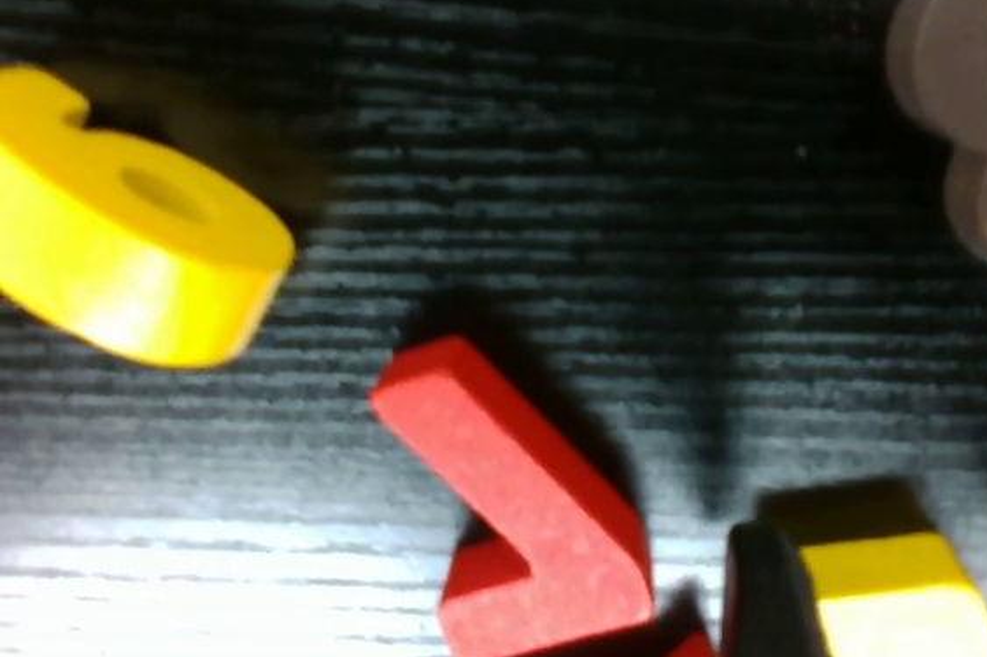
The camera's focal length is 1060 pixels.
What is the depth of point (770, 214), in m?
0.122
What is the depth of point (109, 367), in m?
0.132
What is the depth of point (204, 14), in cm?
11.8
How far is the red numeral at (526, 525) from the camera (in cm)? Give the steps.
True size ≈ 3.8 cm
Opposite edges: (469, 344), (563, 642)
Apparent size = √((563 - 469)² + (642 - 344)²) = 312 px
Depth = focal length × true size / apparent size = 1060 × 3.8 / 312 = 12.9 cm
